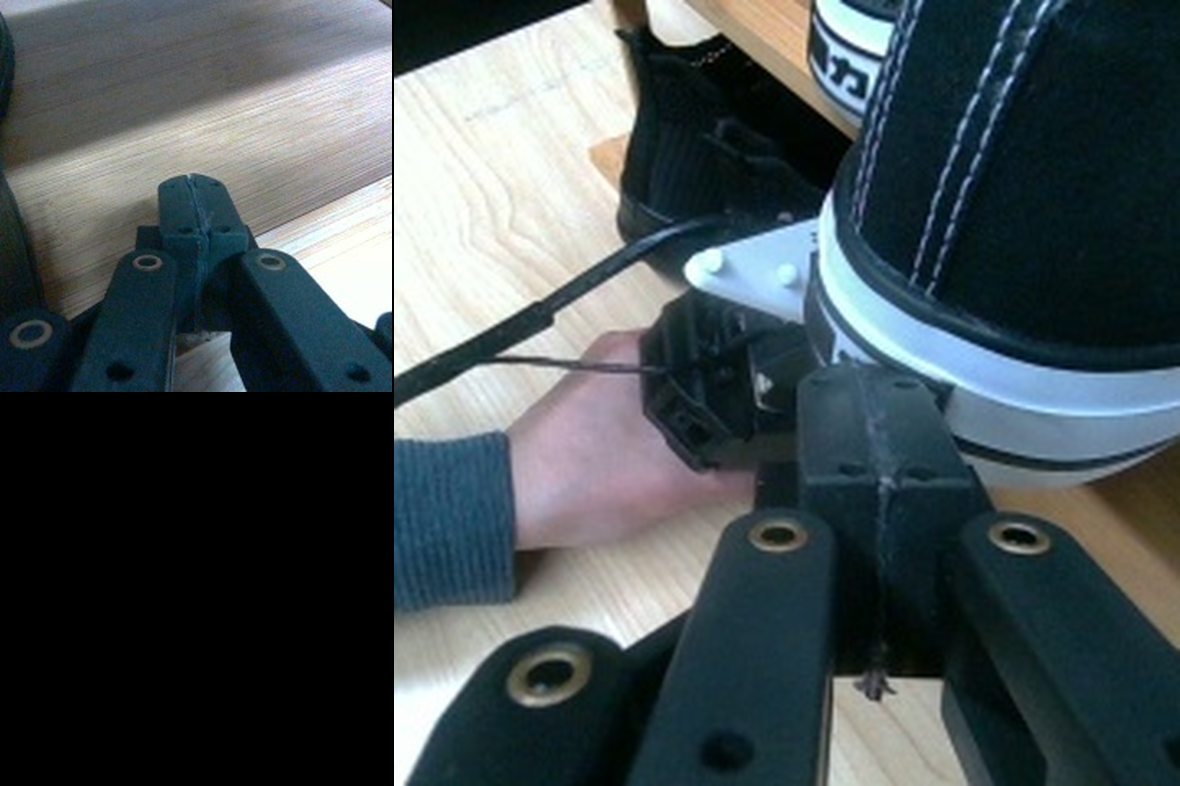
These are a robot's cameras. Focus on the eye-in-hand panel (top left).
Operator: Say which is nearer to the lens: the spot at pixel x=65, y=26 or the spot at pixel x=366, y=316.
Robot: spot at pixel x=366, y=316
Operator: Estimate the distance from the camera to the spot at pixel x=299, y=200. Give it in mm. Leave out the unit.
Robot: 128
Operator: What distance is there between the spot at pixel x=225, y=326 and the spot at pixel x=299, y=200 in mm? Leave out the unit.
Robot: 62
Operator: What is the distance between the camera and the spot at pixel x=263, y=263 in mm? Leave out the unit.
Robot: 73
